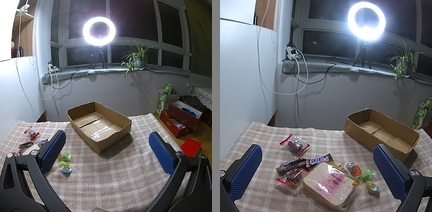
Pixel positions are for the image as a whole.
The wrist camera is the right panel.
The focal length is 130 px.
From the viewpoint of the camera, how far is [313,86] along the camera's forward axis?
82.5cm

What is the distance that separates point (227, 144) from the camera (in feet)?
1.024

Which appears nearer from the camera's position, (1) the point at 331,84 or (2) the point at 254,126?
(2) the point at 254,126

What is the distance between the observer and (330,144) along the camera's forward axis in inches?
16.63

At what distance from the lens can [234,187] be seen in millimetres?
55

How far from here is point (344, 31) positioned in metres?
1.346

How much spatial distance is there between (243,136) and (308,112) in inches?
21.20

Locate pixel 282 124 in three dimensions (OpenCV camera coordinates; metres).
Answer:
(-0.313, 0.131, 0.923)

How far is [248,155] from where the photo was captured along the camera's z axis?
0.081 m

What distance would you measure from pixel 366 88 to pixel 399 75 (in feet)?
0.778

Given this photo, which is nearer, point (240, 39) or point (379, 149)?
point (379, 149)

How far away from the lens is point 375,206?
22.0 centimetres

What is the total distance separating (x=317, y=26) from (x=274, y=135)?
1.335 metres

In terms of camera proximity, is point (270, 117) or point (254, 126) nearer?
point (254, 126)

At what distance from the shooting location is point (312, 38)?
1.401 m

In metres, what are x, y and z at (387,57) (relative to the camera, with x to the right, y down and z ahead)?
(0.795, -0.619, 1.480)

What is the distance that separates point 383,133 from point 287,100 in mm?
623

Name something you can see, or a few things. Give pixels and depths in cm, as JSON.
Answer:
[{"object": "cardboard box", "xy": [382, 133], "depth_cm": 49.6}, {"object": "table", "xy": [269, 211], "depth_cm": 18.7}, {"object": "red-ended cake packet", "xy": [295, 144], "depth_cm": 35.9}, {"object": "wrapped bread slice", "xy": [331, 185], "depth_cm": 24.1}]
